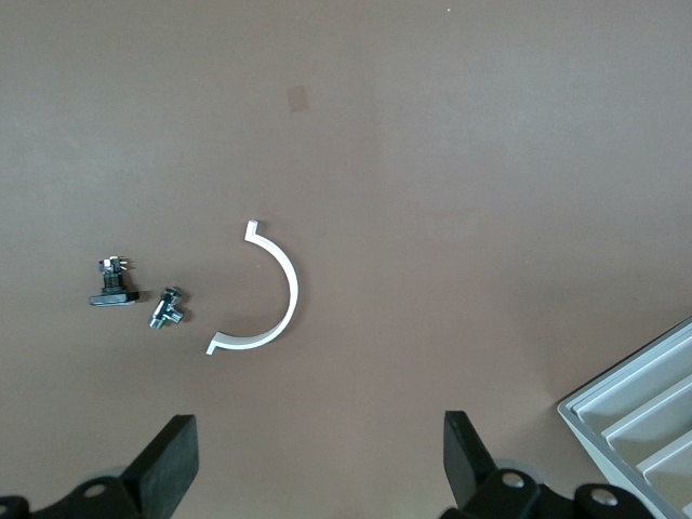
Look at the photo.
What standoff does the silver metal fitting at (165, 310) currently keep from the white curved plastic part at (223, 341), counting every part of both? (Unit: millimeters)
48
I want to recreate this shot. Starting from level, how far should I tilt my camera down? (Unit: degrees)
80
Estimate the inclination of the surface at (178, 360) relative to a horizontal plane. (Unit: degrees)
0
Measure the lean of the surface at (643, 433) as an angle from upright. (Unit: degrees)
32
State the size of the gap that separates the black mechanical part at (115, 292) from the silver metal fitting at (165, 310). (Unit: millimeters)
27
